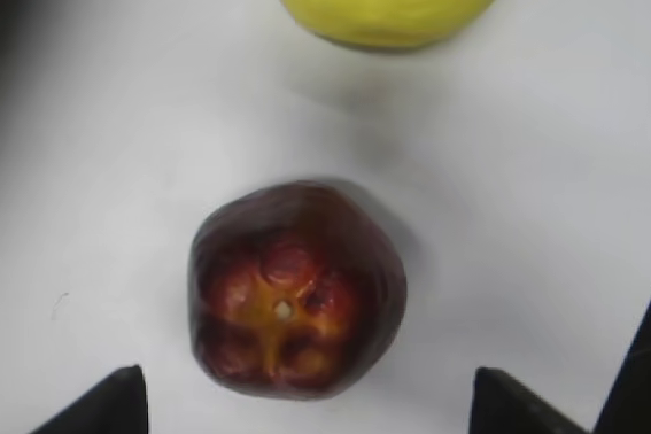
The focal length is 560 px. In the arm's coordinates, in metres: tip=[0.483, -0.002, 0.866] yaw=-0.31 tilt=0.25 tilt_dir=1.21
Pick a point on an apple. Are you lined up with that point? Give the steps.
Apple: at (294, 287)
Spot straight below the gripper: (303, 374)
Gap right in the picture ≈ -0.003 m
Gap up in the picture ≈ 0.021 m
Picture right, in the arm's axes = (cos(yaw), sin(yaw)) = (cos(-0.31), sin(-0.31)) = (0.952, -0.305)
Picture up, in the arm's axes = (-sin(yaw), cos(yaw)) = (0.305, 0.952)
Move = gap right × picture right + gap up × picture up = -0.003 × (0.952, -0.305) + 0.021 × (0.305, 0.952) = (0.004, 0.021) m
Goal = tip + move = (0.483, -0.002) + (0.004, 0.021) = (0.487, 0.019) m
Distance to move = √(0.004² + 0.021²) = 0.021 m
Lined up (within 0.02 m)? 0.021 ≥ 0.02, so no
